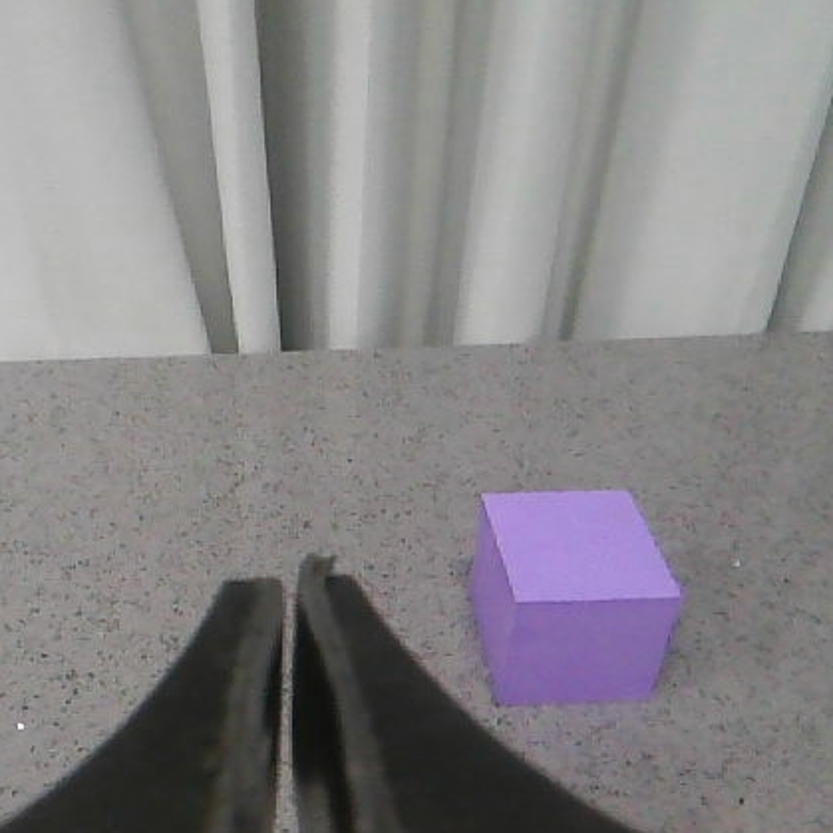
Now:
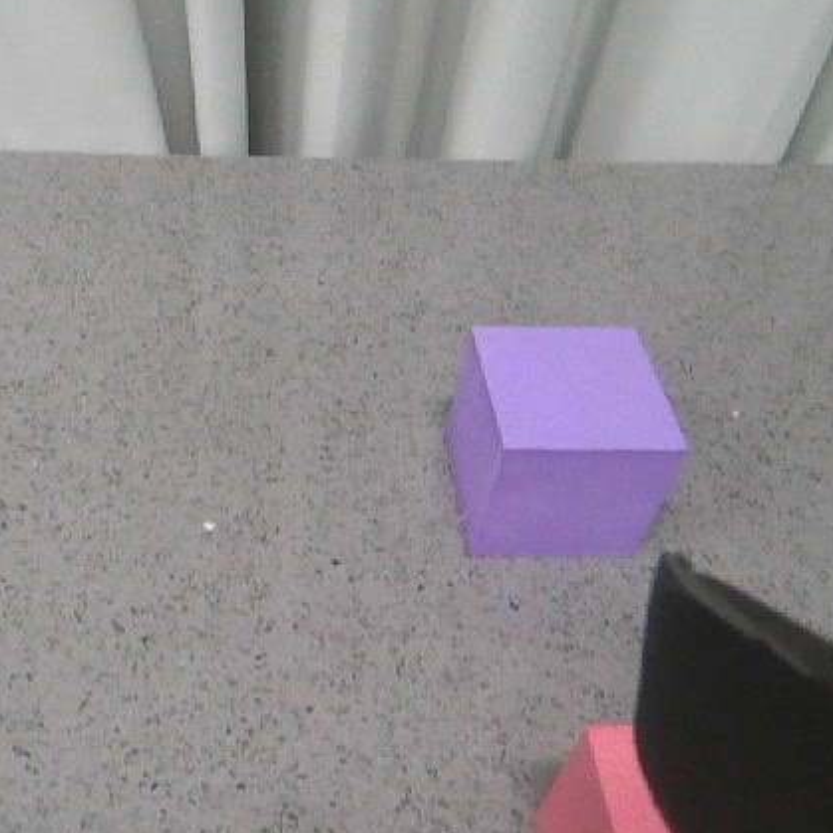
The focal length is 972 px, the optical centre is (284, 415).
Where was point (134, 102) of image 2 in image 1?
[180, 311]
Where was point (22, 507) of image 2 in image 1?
[91, 675]
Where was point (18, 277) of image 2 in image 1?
[83, 468]
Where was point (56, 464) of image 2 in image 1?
[120, 634]
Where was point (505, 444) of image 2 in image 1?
[518, 598]
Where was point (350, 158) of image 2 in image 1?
[372, 347]
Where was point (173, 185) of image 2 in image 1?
[216, 381]
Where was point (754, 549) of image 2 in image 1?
[762, 689]
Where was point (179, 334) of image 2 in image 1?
[226, 512]
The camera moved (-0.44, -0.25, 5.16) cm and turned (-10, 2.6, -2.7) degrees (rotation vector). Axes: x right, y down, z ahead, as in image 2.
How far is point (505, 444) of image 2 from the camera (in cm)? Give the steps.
Match in image 1: (518, 598)
Lens distortion: small
With the camera's turn undone = (518, 598) rotated by (10, -2.6, 2.7) degrees = (463, 435)
Parallax in x = 463 − 505 = -42 px
Pixels from centre = 463 − 284 = 179 px
Depth = (focal length × move right − pixels from centre × move ahead) ÷ parallax = (972 × (-0.44) − 179 × 5.16) ÷ (-42) = (-427.68 − 923.64) ÷ (-42) = -1351.32 ÷ (-42) = 32.2 cm
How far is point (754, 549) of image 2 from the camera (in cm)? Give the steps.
Match in image 1: (762, 689)
Lens distortion: small
With the camera's turn undone = (762, 689) rotated by (10, -2.6, 2.7) degrees = (685, 529)
Parallax in x = 685 − 754 = -69 px
Pixels from centre = 685 − 284 = 401 px
Depth = (focal length × move right − pixels from centre × move ahead) ÷ parallax = (972 × (-0.44) − 401 × 5.16) ÷ (-69) = (-427.68 − 2069.16) ÷ (-69) = -2496.84 ÷ (-69) = 36.2 cm
